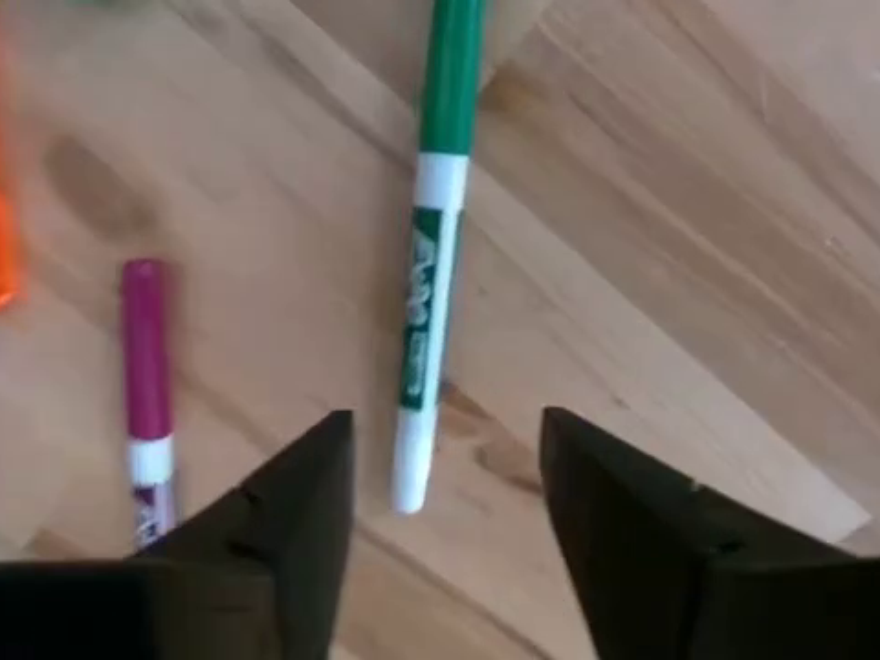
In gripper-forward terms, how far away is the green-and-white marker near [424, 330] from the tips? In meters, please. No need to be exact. approximately 0.03 meters
